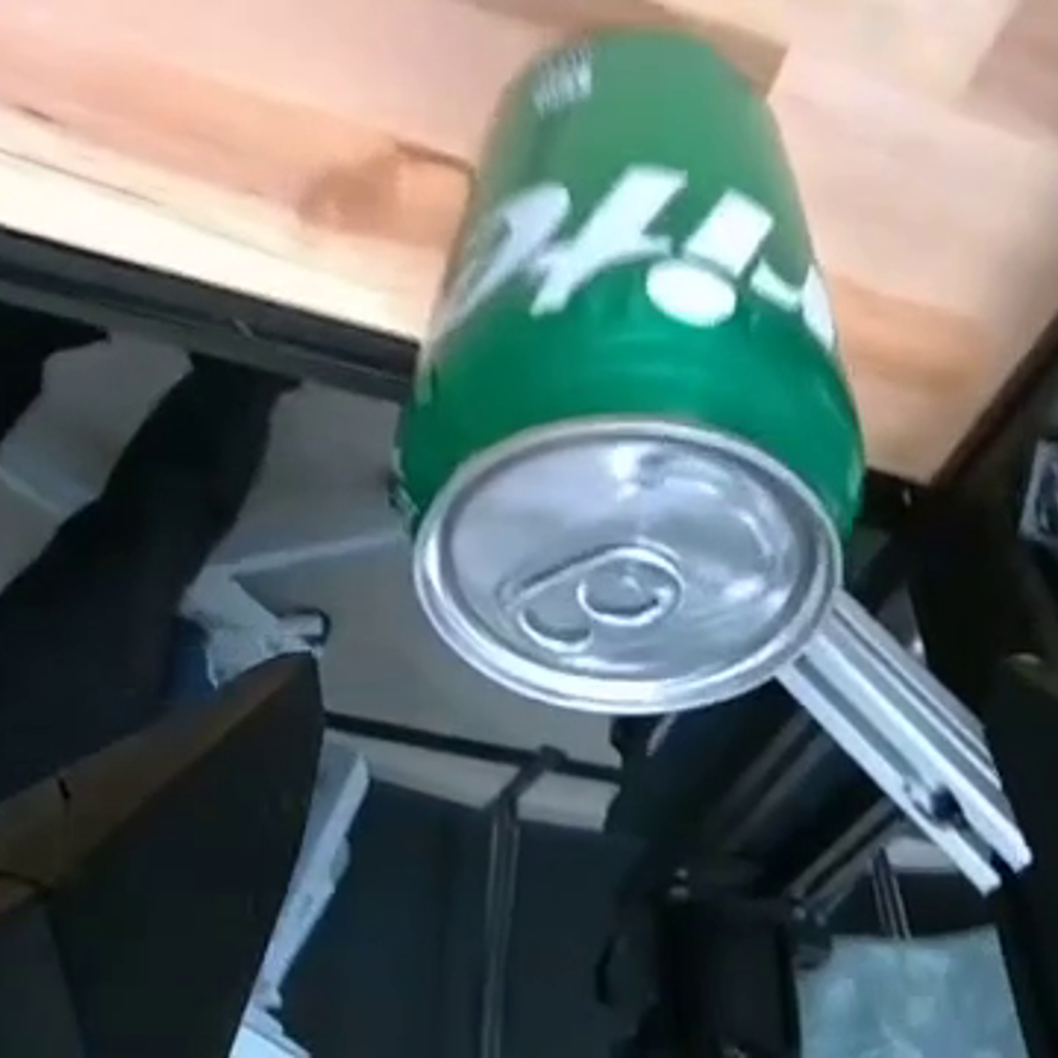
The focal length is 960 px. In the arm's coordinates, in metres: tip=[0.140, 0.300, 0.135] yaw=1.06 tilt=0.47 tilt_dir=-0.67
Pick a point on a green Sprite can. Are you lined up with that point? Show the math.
Green Sprite can: at (633, 445)
Going straight down, the gripper lands at: (683, 562)
Offset right in the image ≈ -0.008 m
Offset up in the image ≈ 0.016 m
Image right, in the arm's axes = (cos(yaw), sin(yaw)) = (cos(1.06), sin(1.06)) = (0.489, 0.872)
Image up, in the arm's axes = (-sin(yaw), cos(yaw)) = (-0.872, 0.489)
Move = offset right × image right + offset up × image up = -0.008 × (0.489, 0.872) + 0.016 × (-0.872, 0.489) = (-0.018, 0.001) m
Target = tip + move = (0.140, 0.300) + (-0.018, 0.001) = (0.122, 0.301) m
Length of the move = √((-0.018)² + 0.001²) = 0.018 m
Lined up (within 0.02 m)? 0.018 < 0.02, so yes
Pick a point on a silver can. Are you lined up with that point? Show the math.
Silver can: at (624, 545)
Going straight down, the gripper lands at: (683, 562)
Offset right in the image ≈ -0.008 m
Offset up in the image ≈ 0.002 m
Image right, in the arm's axes = (cos(yaw), sin(yaw)) = (cos(1.06), sin(1.06)) = (0.489, 0.872)
Image up, in the arm's axes = (-sin(yaw), cos(yaw)) = (-0.872, 0.489)
Move = offset right × image right + offset up × image up = -0.008 × (0.489, 0.872) + 0.002 × (-0.872, 0.489) = (-0.006, -0.006) m
Target = tip + move = (0.140, 0.300) + (-0.006, -0.006) = (0.134, 0.294) m
Length of the move = √((-0.006)² + (-0.006)²) = 0.008 m
Lined up (within 0.02 m)? 0.008 < 0.02, so yes
